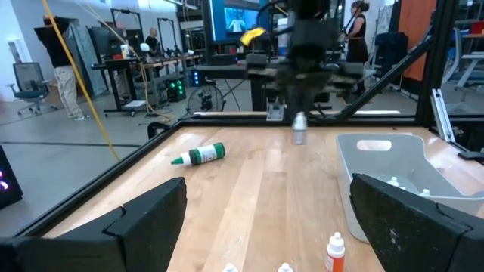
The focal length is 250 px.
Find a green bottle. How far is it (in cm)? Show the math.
Position in the image: (200, 155)
Opposite edges: (171, 163), (224, 149)
Size in the image = sqrt((224 - 171)^2 + (163 - 149)^2) = 55 px
True size ≈ 12.1 cm
Distance = focal length * true size / size in the image = 250 * 12.1 / 55 = 55.0 cm
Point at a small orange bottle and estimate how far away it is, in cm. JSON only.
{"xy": [335, 254], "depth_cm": 25.9}
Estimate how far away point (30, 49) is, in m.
4.607
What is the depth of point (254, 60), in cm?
37.8
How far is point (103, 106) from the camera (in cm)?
485.8
